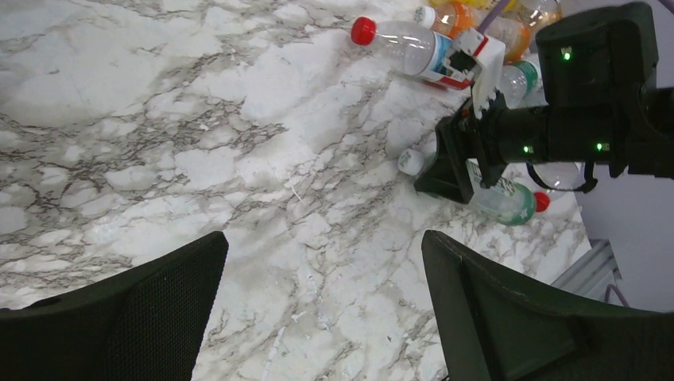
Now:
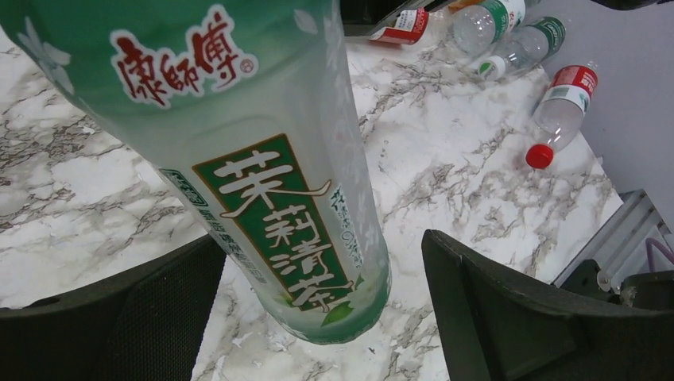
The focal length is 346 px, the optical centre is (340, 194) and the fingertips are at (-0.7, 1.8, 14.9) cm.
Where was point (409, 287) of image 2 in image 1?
[421, 293]
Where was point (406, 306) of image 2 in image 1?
[418, 308]
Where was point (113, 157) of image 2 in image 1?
[220, 153]
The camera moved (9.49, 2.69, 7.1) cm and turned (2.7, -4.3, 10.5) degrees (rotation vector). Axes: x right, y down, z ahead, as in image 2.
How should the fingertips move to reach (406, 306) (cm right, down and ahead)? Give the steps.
In image 1: (418, 308)
Lens distortion: small
With the camera's turn undone = (418, 308) rotated by (-2.7, 4.3, -10.5) degrees = (469, 310)
Disparity in x = 469 - 406 = 63 px
Pixels from centre = 469 - 340 = 129 px
Depth = (focal length * move right - pixels from centre * move ahead) / disparity = (346 * 9.49 - 129 * 7.1) / 63 = (3283.54 - 915.9) / 63 = 2367.64 / 63 = 37.6 cm
Right of the camera = (x - centre x) * depth / focal length = (406 - 340) * 37.6 / 346 = 7.2 cm
Down from the camera = (y - centre y) * depth / focal length = (306 - 194) * 37.6 / 346 = 12.2 cm
Offset = (right, down, depth) - fingertips = (7.2, 12.2, 37.6) - (-0.7, 1.8, 14.9) = (7.9, 10.4, 22.7) cm
Between the fingers? no
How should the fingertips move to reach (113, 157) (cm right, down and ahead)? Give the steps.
In image 1: (220, 153)
Lens distortion: small
With the camera's turn undone = (220, 153) rotated by (-2.7, 4.3, -10.5) degrees = (245, 190)
Disparity in x = 245 - 113 = 132 px
Pixels from centre = 245 - 340 = -95 px
Depth = (focal length * move right - pixels from centre * move ahead) / disparity = (346 * 9.49 - (-95) * 7.1) / 132 = (3283.54 - (-674.5)) / 132 = 3958.04 / 132 = 30.0 cm
Right of the camera: about -20.0 cm
Down from the camera: about -3.3 cm
Offset = (right, down, depth) - fingertips = (-20.0, -3.3, 30.0) - (-0.7, 1.8, 14.9) = (-19.3, -5.1, 15.1) cm
Between the fingers? no
